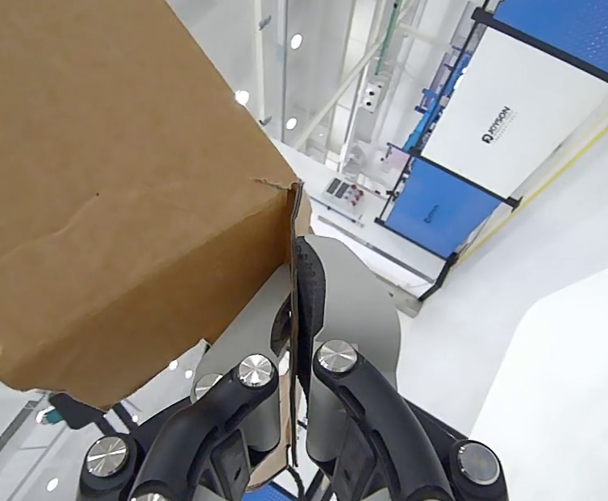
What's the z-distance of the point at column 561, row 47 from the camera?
242 cm
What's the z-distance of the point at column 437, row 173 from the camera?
364 cm
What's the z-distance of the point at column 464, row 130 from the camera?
322 cm
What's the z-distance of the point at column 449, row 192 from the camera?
374 cm
